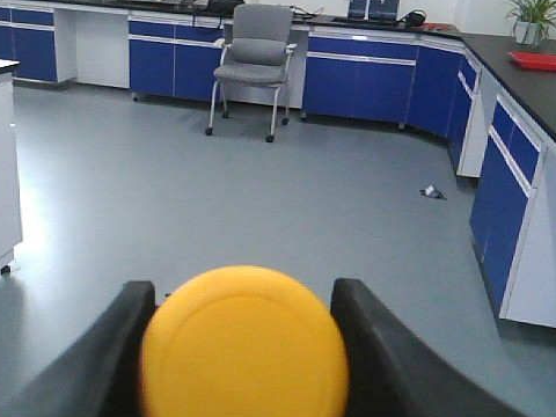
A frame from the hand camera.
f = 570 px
Measured from the camera, the closer of the surface at x=105, y=206 and the surface at x=13, y=305 is the surface at x=13, y=305.
Measured from the camera, the closer of the surface at x=235, y=167 and the surface at x=422, y=311 is the surface at x=422, y=311.
Measured from the camera, the closer of the surface at x=283, y=39 and the surface at x=46, y=375 is the surface at x=46, y=375.
The distance between the lens and the surface at x=312, y=405 is 0.1 m.
The real-world distance between the surface at x=422, y=311 and the surface at x=283, y=39 is approximately 2.7 m.
